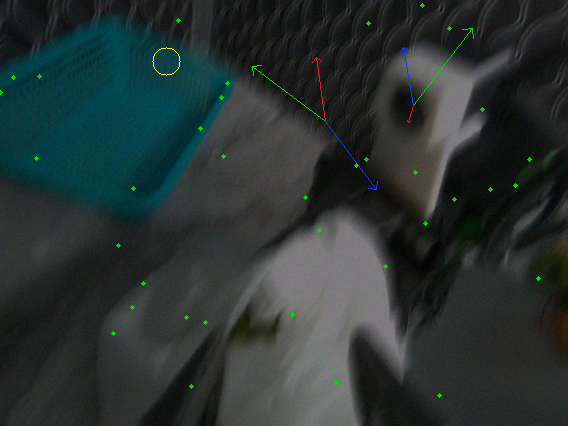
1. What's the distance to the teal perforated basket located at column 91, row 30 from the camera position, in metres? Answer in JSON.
{"estimate_m": 0.442}
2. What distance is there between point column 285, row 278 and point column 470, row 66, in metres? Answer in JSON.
{"estimate_m": 0.109}
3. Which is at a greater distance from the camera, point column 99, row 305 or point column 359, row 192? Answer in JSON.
{"estimate": "point column 99, row 305"}
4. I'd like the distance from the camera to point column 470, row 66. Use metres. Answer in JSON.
{"estimate_m": 0.095}
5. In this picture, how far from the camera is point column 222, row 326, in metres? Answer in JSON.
{"estimate_m": 0.117}
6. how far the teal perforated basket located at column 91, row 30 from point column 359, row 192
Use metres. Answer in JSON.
{"estimate_m": 0.560}
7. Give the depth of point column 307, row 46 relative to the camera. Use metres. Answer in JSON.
{"estimate_m": 0.632}
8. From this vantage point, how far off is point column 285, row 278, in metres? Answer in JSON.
{"estimate_m": 0.112}
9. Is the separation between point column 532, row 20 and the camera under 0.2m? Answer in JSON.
{"estimate": false}
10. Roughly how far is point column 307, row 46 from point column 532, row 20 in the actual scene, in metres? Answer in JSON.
{"estimate_m": 0.438}
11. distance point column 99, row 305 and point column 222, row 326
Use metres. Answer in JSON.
{"estimate_m": 0.305}
